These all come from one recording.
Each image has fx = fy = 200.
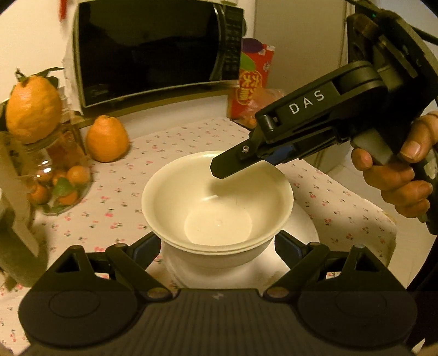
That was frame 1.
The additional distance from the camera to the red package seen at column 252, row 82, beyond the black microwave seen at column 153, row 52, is four hundred thirteen millimetres.
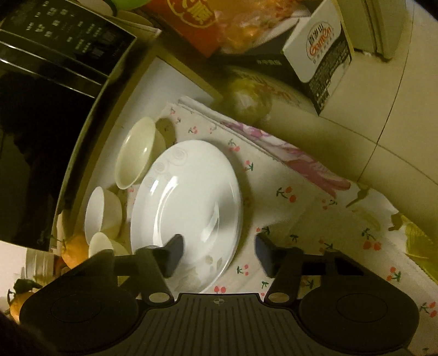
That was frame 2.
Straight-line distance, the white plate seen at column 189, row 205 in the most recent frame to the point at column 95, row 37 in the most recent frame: two hundred seventy-three millimetres.
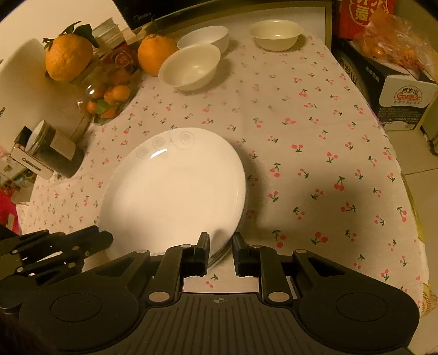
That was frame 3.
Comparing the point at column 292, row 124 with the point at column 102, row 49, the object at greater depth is the point at column 102, row 49.
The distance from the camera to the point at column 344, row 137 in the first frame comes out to one hundred fourteen millimetres.
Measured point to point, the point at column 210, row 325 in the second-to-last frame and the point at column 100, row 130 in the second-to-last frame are three hundred seventy-three millimetres apart.
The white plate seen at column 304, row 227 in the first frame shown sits two hundred twenty-three millimetres from the camera.
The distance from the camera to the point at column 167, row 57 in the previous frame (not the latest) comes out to three hundred nine millimetres.
